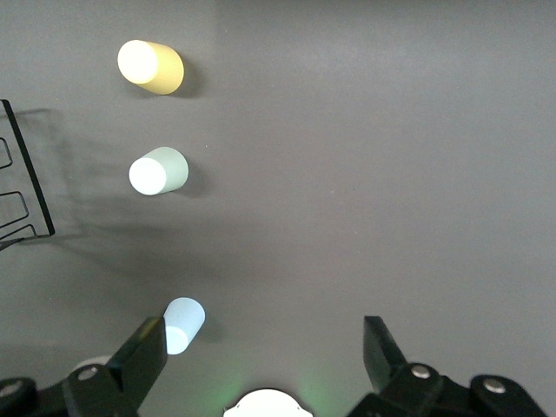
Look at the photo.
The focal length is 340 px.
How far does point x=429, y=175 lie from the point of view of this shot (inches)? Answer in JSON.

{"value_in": 22.5}

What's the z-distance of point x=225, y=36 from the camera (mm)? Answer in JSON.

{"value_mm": 522}

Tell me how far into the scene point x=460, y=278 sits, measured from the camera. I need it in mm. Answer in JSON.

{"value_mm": 621}

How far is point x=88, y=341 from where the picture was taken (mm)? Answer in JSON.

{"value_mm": 678}

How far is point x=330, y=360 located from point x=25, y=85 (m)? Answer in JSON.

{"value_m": 0.740}

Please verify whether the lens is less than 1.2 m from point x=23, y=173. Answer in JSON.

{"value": true}

